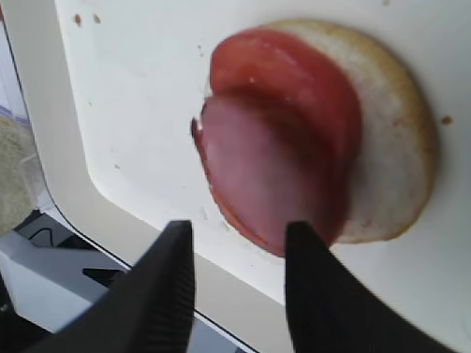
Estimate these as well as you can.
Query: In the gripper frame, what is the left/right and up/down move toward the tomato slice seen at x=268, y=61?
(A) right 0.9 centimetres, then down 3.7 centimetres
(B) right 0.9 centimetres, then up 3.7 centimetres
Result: B
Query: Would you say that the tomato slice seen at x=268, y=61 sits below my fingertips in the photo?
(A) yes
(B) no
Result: B
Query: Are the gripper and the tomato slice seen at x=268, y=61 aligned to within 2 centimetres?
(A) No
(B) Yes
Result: A
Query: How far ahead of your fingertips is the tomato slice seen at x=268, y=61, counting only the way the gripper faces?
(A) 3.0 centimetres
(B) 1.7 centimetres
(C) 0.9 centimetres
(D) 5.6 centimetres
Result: A
